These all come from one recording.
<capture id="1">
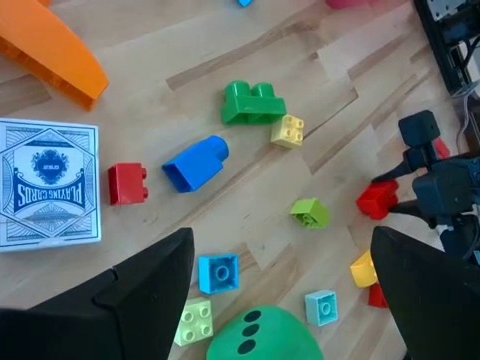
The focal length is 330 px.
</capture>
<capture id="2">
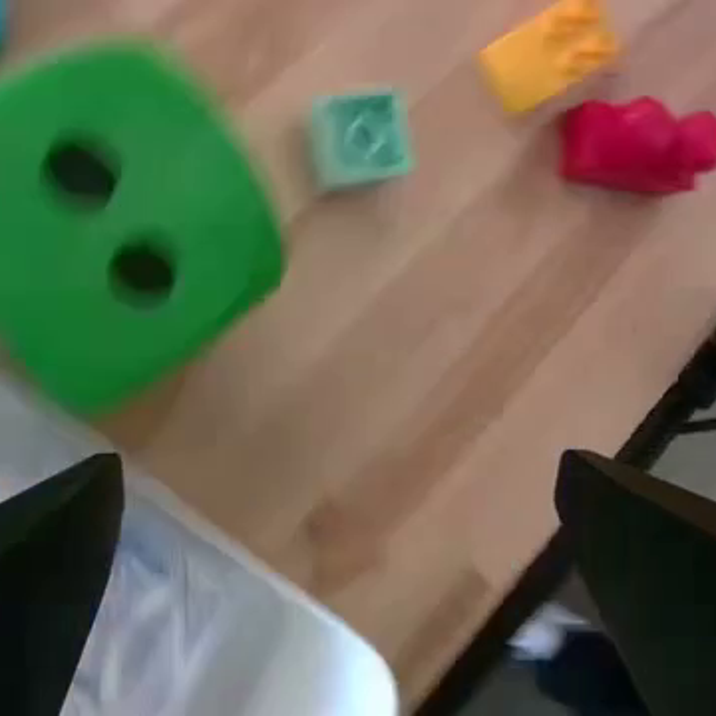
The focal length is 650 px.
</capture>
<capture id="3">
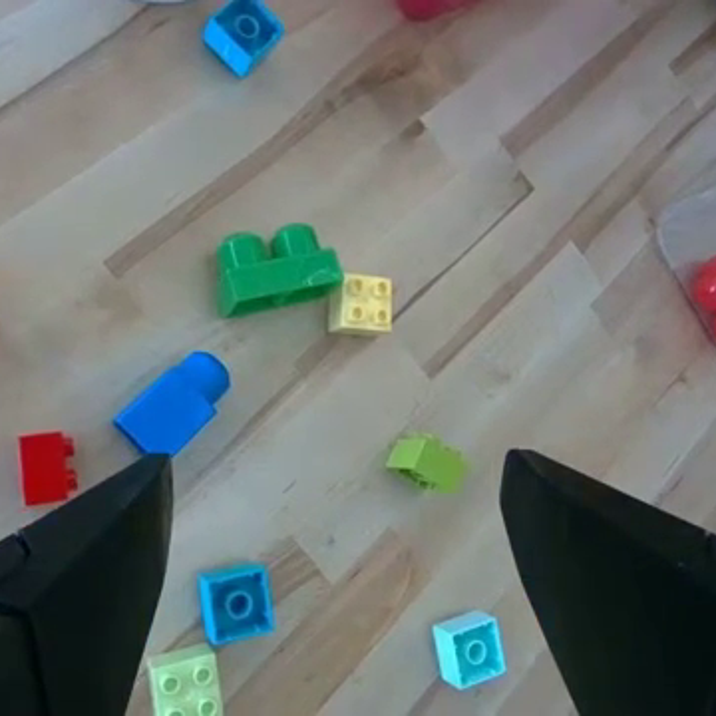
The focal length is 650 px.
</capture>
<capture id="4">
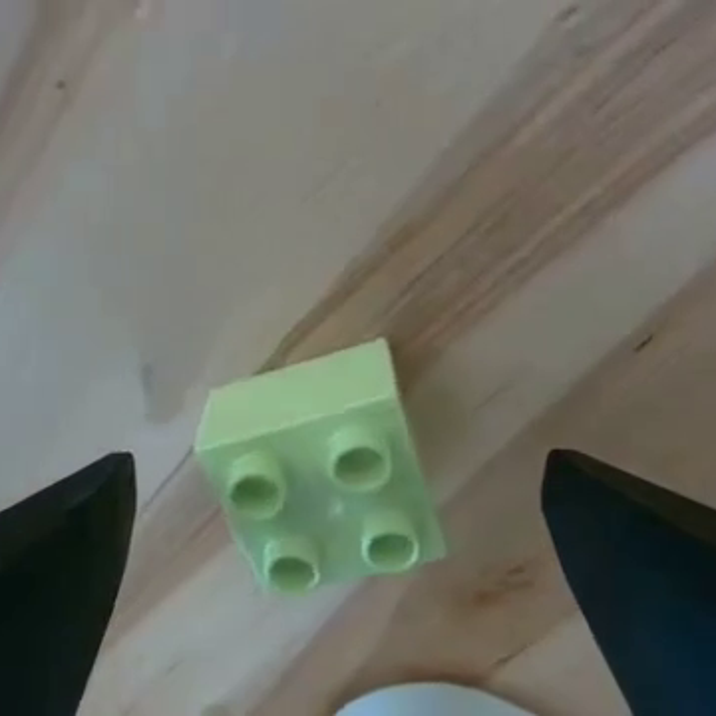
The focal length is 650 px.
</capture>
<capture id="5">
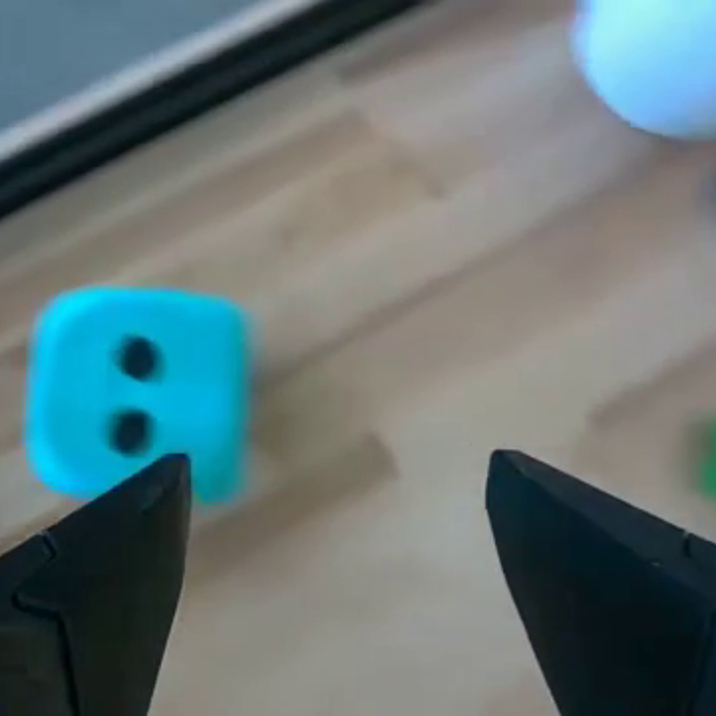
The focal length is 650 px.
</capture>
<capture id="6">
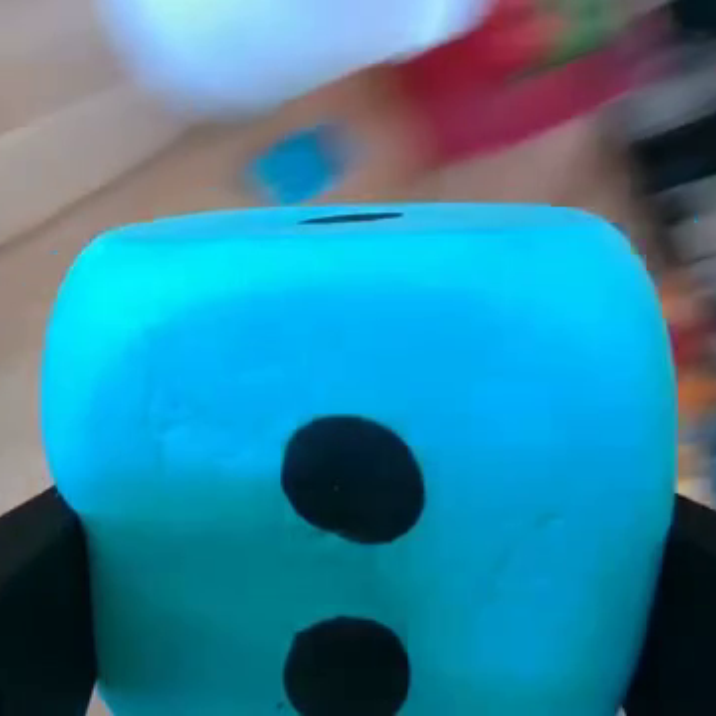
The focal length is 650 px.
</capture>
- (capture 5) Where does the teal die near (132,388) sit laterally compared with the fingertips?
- left: 68 millimeters
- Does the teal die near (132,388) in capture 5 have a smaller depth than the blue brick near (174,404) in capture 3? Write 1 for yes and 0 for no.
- 1
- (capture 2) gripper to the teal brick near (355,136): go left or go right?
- right
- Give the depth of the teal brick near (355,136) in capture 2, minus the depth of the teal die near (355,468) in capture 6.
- 169 millimeters
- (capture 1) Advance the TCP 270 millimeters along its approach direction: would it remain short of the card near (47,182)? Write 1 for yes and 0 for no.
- 0
